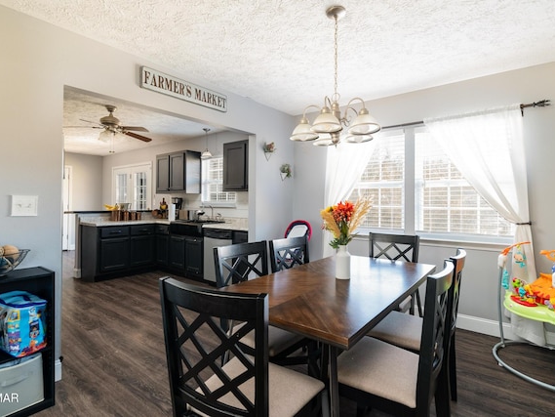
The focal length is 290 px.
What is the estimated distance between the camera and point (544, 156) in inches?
101

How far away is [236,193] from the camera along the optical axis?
16.9 ft

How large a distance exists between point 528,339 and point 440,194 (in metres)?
1.55

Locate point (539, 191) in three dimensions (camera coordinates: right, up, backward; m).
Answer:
(2.44, 0.15, -2.58)

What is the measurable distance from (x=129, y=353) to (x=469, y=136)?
12.5ft

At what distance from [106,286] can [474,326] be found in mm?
4881

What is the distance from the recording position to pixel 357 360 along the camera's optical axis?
4.66ft

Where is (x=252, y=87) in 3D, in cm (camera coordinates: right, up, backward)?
(-28, 137, -327)

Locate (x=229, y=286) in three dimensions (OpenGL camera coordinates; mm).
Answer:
(-292, -482, -1786)

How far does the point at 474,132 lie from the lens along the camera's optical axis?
113 inches

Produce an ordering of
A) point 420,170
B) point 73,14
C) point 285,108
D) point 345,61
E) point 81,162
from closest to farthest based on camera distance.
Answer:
point 73,14 < point 345,61 < point 420,170 < point 285,108 < point 81,162

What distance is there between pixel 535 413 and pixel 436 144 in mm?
2459

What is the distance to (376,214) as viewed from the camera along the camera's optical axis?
3594mm

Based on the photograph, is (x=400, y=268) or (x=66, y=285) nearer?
(x=400, y=268)

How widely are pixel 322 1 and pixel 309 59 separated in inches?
29.5

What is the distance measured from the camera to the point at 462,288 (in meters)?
2.99

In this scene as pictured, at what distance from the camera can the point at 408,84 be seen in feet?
10.2

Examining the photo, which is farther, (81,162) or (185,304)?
(81,162)

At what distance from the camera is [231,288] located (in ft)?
5.68

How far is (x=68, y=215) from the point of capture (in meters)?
7.71

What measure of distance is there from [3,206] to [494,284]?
13.6ft

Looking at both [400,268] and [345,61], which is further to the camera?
[345,61]

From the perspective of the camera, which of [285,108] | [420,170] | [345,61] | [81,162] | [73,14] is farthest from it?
[81,162]
